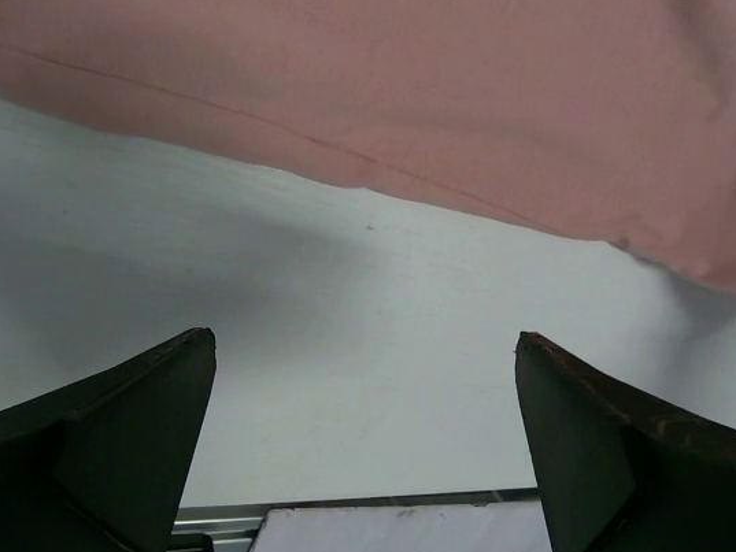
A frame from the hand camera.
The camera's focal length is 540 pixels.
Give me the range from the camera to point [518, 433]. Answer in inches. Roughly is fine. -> 14 inches.
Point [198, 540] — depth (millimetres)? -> 291 millimetres.
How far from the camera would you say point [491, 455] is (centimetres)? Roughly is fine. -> 36 centimetres.
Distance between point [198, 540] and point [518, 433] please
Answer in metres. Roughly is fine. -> 0.21 metres.
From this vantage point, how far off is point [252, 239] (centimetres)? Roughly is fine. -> 21 centimetres.
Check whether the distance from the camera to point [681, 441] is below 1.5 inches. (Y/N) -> N.
